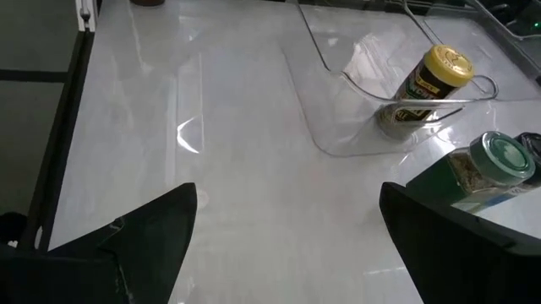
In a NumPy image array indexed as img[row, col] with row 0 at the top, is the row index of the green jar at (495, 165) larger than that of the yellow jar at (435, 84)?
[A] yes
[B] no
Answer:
A
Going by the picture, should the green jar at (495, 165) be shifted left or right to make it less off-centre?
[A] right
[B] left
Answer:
B
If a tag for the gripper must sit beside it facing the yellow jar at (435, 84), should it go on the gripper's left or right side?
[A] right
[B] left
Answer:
A
